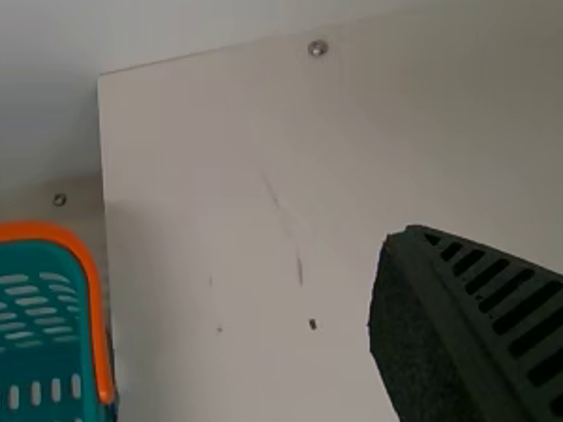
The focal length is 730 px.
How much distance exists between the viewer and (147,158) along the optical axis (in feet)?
1.805

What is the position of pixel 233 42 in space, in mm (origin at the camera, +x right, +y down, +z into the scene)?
(-39, -133, 574)

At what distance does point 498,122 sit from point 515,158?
0.096ft

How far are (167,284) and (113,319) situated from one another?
1.77 inches

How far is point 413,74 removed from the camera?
55.8 cm

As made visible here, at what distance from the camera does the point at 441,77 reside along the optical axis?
0.554 metres

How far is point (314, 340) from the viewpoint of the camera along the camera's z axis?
48.2 cm

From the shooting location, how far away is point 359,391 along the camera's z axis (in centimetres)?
46.7

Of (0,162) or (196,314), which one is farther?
(0,162)

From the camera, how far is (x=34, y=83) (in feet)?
1.887

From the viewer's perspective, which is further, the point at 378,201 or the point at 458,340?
the point at 378,201

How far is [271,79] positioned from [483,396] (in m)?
0.497

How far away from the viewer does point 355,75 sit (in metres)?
0.562

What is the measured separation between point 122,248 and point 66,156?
0.638ft

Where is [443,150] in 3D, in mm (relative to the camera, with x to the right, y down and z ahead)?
(109, -42, 529)

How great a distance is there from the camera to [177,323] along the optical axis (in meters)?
0.495

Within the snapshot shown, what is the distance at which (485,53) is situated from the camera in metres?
0.559

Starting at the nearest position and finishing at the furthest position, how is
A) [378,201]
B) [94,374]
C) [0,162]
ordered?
[94,374] → [378,201] → [0,162]

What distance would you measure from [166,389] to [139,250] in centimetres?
10.2

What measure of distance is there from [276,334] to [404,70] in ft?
0.721

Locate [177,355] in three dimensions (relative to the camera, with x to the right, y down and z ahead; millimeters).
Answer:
(-70, 96, 485)

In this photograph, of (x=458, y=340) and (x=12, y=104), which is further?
(x=12, y=104)

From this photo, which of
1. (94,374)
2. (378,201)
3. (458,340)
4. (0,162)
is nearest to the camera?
(458,340)
